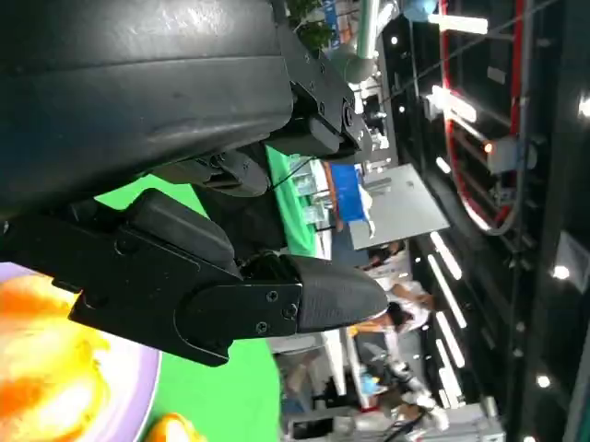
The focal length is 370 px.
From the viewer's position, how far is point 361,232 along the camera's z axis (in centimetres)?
138.4

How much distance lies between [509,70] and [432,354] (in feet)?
13.618

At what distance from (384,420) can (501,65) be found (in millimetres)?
4536

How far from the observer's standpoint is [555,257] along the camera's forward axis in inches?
139.52

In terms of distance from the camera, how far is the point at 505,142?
4434 mm

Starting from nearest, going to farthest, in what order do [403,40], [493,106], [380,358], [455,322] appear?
[380,358]
[493,106]
[455,322]
[403,40]

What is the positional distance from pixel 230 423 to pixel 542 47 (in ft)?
14.856

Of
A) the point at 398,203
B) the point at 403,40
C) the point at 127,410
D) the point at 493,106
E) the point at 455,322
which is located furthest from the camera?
the point at 403,40

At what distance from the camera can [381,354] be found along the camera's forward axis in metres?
2.543

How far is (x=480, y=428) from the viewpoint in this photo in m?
2.358

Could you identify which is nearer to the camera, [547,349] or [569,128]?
[569,128]

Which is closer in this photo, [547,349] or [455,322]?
[547,349]

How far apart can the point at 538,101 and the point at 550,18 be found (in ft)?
2.564

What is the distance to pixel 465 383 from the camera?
213.82 inches

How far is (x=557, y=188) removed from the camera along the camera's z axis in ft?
11.083

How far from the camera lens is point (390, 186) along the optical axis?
1597mm

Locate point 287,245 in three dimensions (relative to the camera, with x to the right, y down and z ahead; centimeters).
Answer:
(-3.6, 6.6, 103.8)

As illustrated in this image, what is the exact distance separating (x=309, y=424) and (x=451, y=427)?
1.090 meters

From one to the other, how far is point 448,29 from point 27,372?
6.367m

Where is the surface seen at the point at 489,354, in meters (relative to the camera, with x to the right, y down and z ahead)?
(2.896, 2.029, 5.515)

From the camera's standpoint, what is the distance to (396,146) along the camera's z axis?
6583 mm

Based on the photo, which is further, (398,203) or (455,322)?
(455,322)

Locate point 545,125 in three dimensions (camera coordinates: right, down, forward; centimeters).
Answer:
(265.1, -105.1, 388.2)
